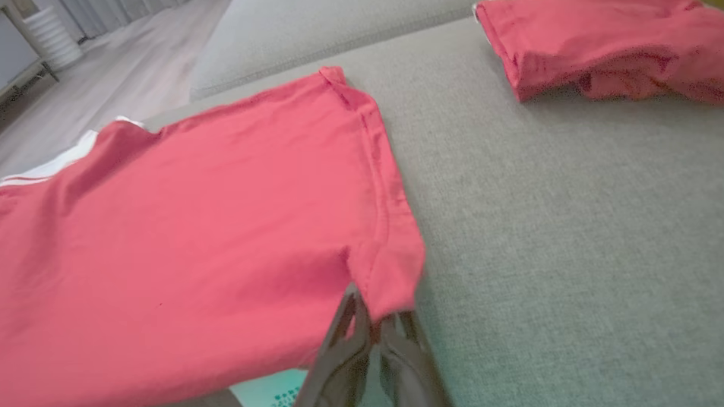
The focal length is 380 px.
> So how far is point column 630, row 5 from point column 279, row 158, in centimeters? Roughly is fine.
27
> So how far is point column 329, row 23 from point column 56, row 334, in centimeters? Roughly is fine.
56
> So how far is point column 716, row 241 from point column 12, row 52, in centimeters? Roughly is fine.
335
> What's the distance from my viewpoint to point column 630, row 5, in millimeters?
276
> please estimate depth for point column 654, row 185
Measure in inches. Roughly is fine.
8
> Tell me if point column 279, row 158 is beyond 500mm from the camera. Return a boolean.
False
